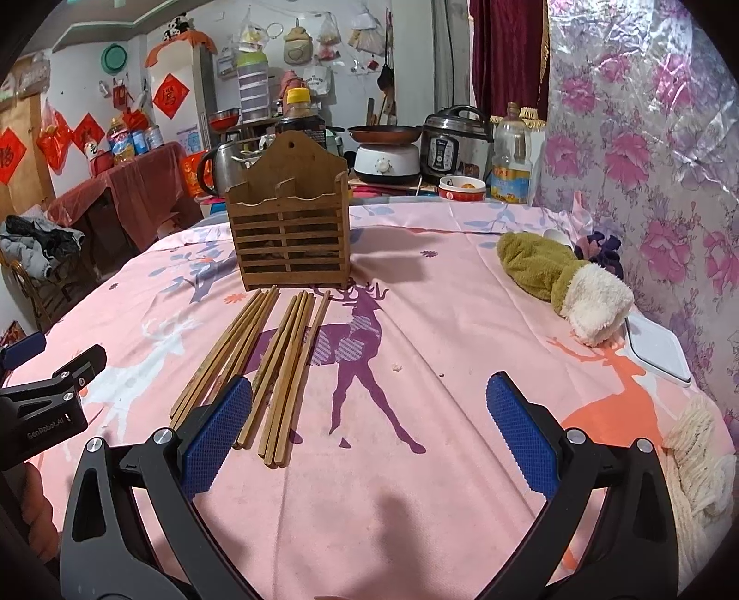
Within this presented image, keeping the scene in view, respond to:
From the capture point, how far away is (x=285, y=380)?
0.724 ft

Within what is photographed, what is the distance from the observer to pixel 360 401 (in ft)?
0.674

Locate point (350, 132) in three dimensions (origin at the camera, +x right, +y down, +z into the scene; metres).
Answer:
(-0.065, -0.530, 0.818)

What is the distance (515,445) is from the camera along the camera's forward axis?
77 millimetres

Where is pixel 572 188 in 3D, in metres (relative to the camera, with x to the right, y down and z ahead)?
(0.465, -0.247, 0.500)

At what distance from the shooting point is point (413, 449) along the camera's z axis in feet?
0.552

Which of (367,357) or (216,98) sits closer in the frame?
(367,357)

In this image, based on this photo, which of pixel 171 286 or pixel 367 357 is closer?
pixel 367 357

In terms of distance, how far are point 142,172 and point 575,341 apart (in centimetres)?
212.3

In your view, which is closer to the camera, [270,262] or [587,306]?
[587,306]

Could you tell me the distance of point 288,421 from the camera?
186 mm

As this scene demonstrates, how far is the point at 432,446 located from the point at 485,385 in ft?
0.231

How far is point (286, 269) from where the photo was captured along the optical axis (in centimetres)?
34.7

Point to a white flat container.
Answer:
(655, 355)

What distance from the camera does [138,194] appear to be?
4.117 ft

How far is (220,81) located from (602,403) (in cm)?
297.8

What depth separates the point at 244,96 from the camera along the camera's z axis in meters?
1.606

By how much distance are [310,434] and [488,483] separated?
0.414 ft
